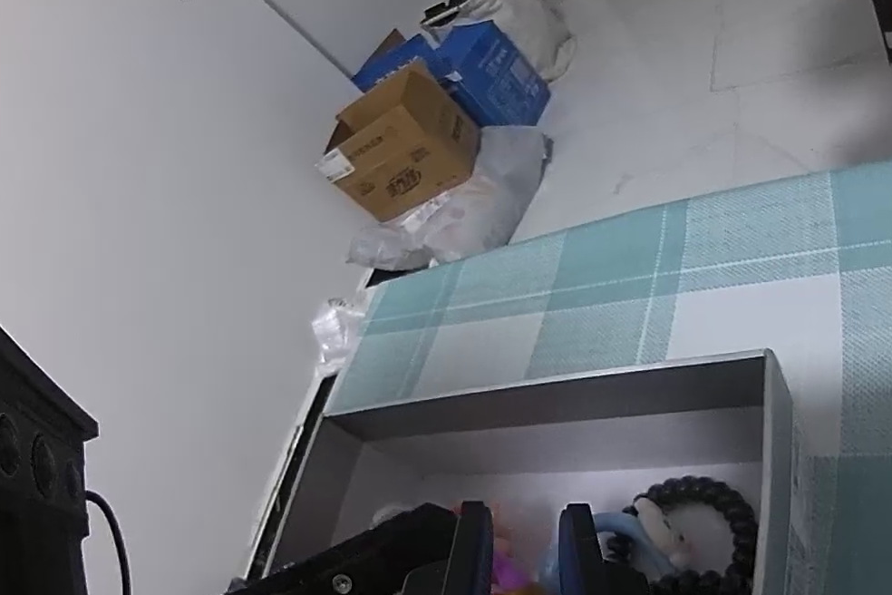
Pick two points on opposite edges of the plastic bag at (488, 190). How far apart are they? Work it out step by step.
True size ≈ 43.0 cm
Edge pixels: (394, 270), (548, 141)
Apparent size = √((548 − 394)² + (270 − 141)²) = 201 px
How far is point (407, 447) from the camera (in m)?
0.23
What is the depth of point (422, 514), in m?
0.15
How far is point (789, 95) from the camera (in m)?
0.84
